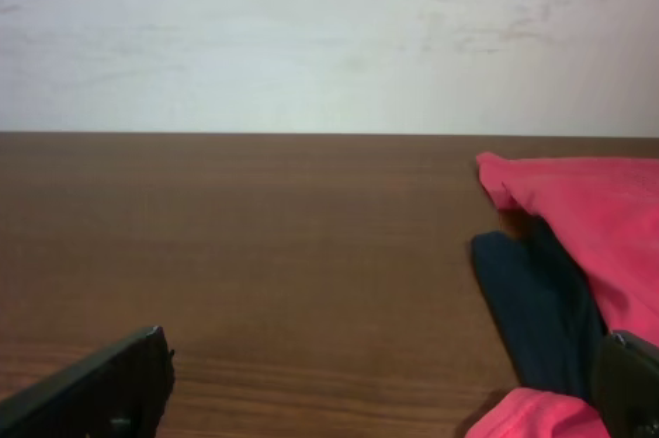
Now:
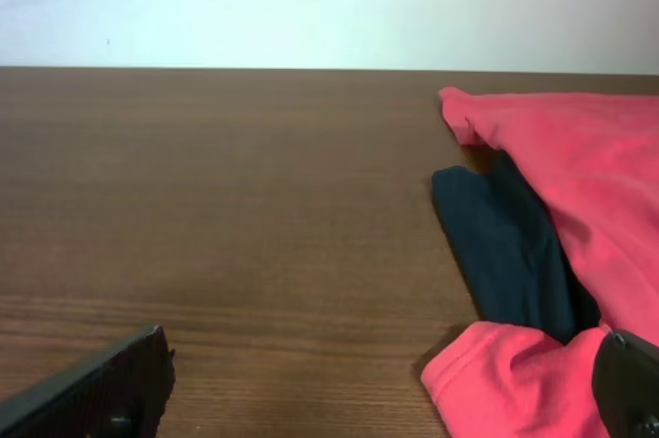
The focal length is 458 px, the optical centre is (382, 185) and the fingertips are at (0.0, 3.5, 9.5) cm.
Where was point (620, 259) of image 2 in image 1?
out of view
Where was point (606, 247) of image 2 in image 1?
[645, 316]
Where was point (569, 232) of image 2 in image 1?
[607, 299]
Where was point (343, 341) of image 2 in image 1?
[387, 403]
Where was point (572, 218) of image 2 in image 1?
[610, 285]
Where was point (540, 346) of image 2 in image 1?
[581, 415]
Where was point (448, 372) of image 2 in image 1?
out of view
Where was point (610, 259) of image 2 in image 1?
[649, 327]
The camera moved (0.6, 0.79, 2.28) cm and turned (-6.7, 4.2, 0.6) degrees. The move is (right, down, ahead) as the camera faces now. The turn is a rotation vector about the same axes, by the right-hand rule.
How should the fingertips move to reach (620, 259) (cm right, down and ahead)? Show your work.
Same point in image 1: out of view, so can't triangulate
Depth by eye ≈ 27.6 cm
Right of the camera ≈ 14.5 cm
Down from the camera ≈ 4.5 cm
From the fingertips = (right, down, depth) - fingertips = (14.5, 4.5, 27.6) - (0.0, 3.5, 9.5) = (14.5, 1.0, 18.1) cm
Between the fingers? no
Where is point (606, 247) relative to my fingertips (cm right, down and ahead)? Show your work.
Same point in image 1: (645, 316)
Lens distortion: small
Without the rotation = (645, 316) rotated by (6.7, -4.2, -0.6) degrees = (597, 254)
Shift in x = 597 - 606 = -9 px, too small to triangulate
Depth by eye ≈ 28.4 cm
Right of the camera = (x - centre x) × depth / focal length = (606 - 382) × 28.4 / 458 = 13.9 cm
Down from the camera = (y - centre y) × depth / focal length = (247 - 185) × 28.4 / 458 = 3.8 cm
From the fingertips = (right, down, depth) - fingertips = (13.9, 3.8, 28.4) - (0.0, 3.5, 9.5) = (13.9, 0.3, 18.9) cm
Between the fingers? no
